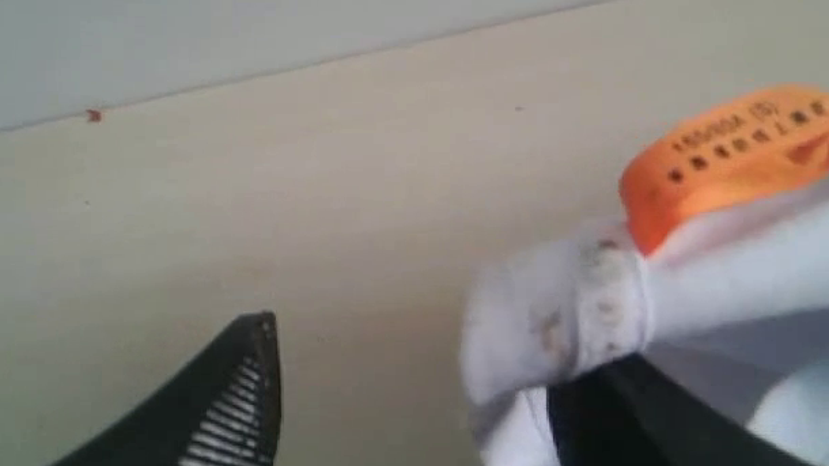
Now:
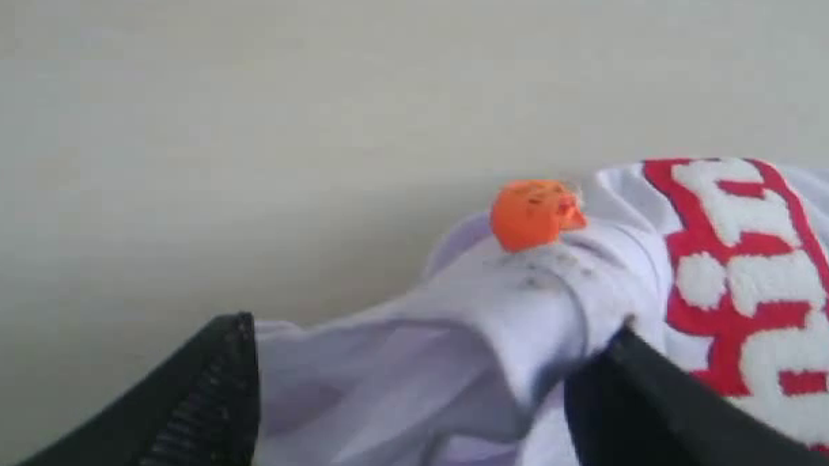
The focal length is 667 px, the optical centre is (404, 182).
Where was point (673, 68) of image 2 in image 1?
out of view
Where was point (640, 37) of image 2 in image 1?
out of view
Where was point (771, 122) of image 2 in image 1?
out of view
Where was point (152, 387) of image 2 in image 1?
on the gripper
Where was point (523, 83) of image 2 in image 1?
out of view
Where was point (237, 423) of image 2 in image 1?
on the gripper
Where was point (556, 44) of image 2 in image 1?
out of view
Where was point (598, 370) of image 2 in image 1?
on the gripper
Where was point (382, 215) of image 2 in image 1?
out of view
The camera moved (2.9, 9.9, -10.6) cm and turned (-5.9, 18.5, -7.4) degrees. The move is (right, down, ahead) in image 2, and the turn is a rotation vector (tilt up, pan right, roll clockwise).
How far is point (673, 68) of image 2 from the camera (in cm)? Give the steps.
Match in image 1: out of view, so can't triangulate
Estimated depth ≈ 36.6 cm
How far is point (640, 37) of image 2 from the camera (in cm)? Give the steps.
Match in image 1: out of view, so can't triangulate
Estimated depth ≈ 37.1 cm
